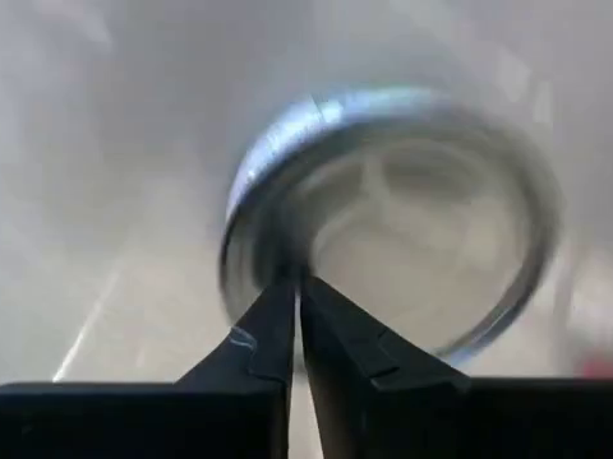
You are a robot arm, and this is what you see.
If I'm looking through this camera, how far away is the spot at pixel column 370, row 91?
A: 2.5 in B: 4.9 in C: 9.4 in D: 1.3 in
B
Depth to the spot at pixel column 132, row 43, please.
A: 2.4 in B: 1.4 in C: 7.6 in D: 4.3 in
D
From this vantage point, how far off is the spot at pixel column 464, row 123?
A: 5.2 in B: 1.3 in C: 2.6 in D: 0.6 in
A
Find out if the spot at pixel column 128, row 91 is farther than 7 in from the camera
A: No B: Yes
A
Please tell me the depth of the spot at pixel column 390, row 277 as seen from the camera.
A: 6.1 in B: 3.6 in C: 2.1 in D: 1.2 in
A
Judging from the image, how far is the spot at pixel column 132, row 43 from the spot at pixel column 497, row 188?
A: 4.9 in B: 2.3 in
A
